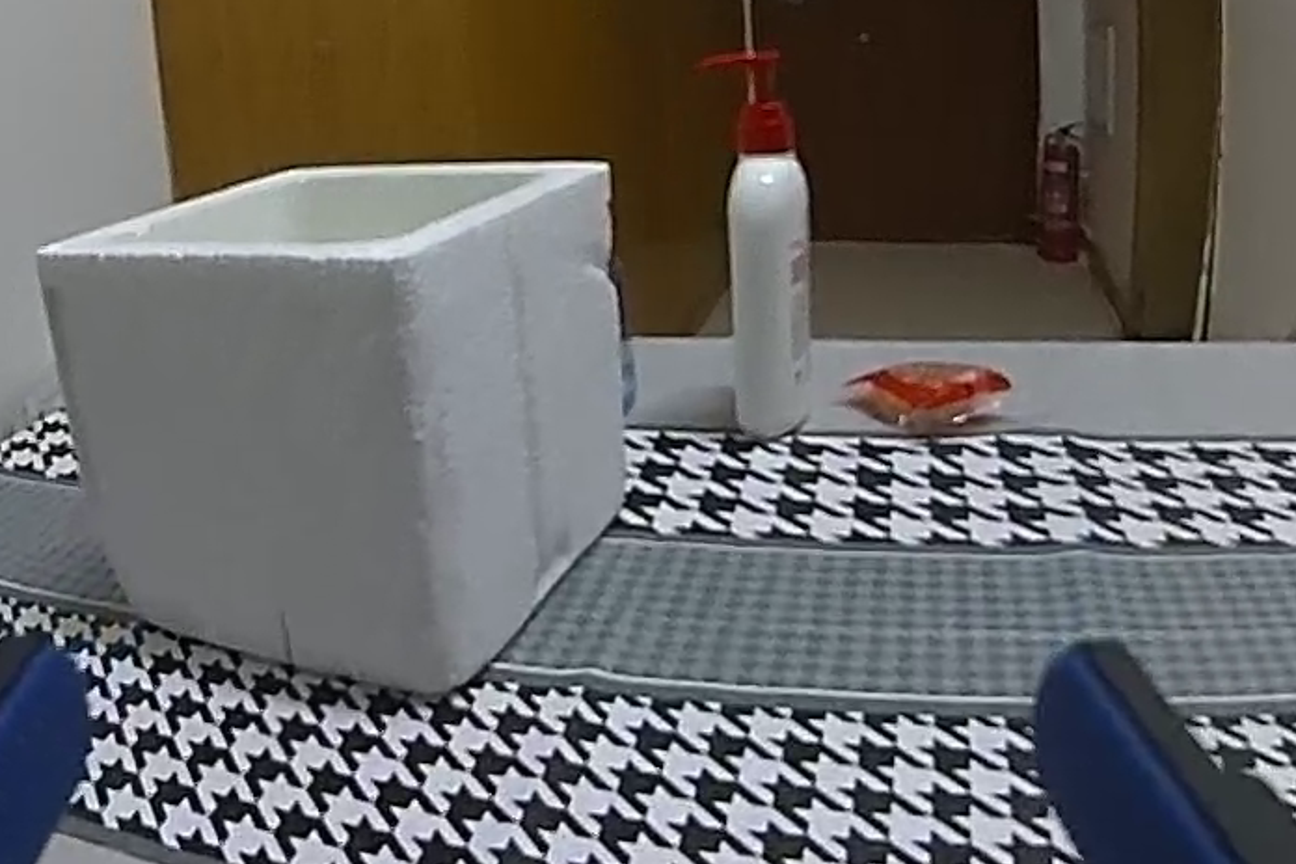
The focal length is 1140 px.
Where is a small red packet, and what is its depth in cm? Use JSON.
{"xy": [930, 393], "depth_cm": 57.7}
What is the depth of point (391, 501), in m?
0.367
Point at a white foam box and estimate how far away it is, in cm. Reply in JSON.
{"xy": [352, 412], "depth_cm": 36.3}
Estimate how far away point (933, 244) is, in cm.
396.7
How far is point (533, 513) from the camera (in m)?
0.436
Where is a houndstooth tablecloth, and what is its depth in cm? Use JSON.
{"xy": [743, 822], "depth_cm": 31.5}
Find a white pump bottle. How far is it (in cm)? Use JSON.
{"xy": [771, 291], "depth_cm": 57.2}
